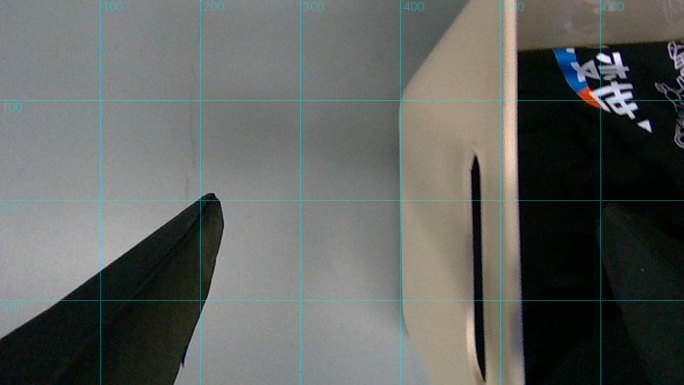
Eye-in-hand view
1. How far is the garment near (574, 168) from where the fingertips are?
Close to 237 millimetres.
